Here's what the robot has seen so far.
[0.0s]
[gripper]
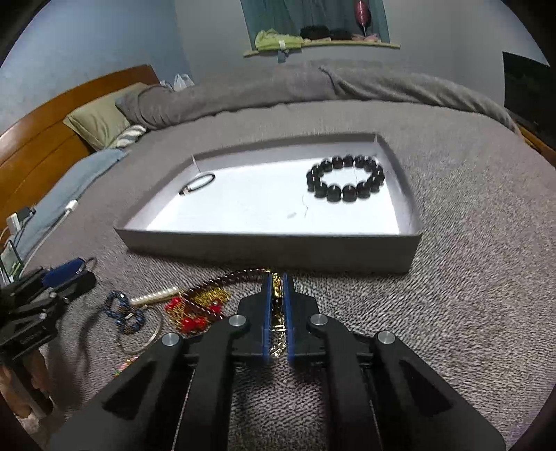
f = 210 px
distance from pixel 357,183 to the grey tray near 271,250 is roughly 13.2 centimetres
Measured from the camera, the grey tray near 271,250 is 13.9 centimetres away.
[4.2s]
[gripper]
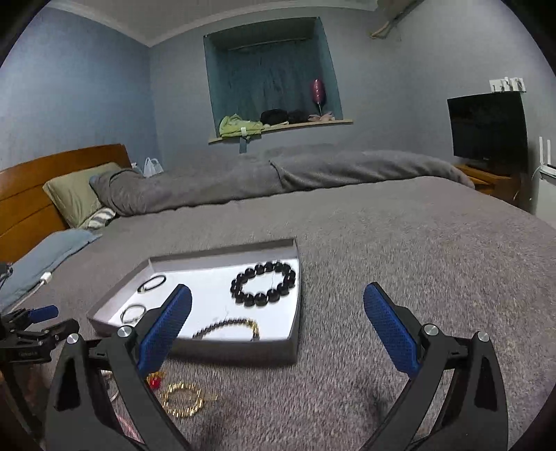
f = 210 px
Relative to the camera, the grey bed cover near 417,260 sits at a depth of 24.8 centimetres.
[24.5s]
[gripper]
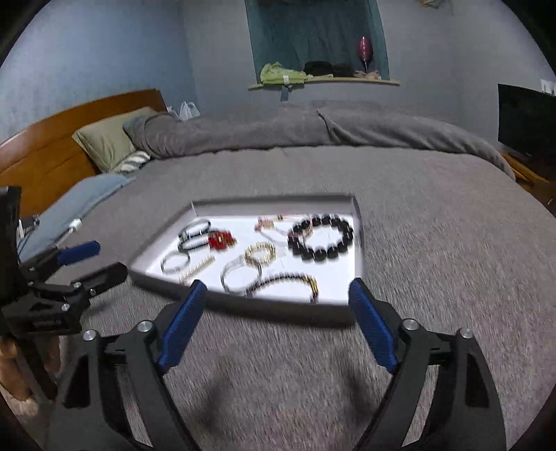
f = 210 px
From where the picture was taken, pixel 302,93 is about 191.5 centimetres away.
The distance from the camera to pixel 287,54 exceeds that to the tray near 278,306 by 188.8 centimetres.
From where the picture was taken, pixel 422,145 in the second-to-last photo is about 171.9 centimetres away.
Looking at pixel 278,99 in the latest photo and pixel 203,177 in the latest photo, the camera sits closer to pixel 203,177 in the latest photo.
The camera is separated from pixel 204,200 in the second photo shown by 82.1 centimetres.
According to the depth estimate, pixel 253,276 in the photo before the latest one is 29.8 centimetres from the camera.
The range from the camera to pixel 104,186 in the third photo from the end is 47.1 centimetres.
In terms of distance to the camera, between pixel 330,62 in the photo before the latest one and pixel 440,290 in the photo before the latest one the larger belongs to pixel 330,62 in the photo before the latest one.
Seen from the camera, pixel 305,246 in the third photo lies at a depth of 26.5 centimetres.
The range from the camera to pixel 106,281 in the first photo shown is 18.1 centimetres.
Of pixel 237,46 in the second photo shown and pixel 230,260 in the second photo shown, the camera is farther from pixel 237,46 in the second photo shown.
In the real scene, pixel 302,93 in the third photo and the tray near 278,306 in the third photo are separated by 230.0 centimetres, point to point.
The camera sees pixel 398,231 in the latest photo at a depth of 25.7 centimetres.
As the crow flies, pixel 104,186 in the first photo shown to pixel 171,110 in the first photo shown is 55.0 centimetres.
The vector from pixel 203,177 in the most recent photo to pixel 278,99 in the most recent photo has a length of 185.5 centimetres.
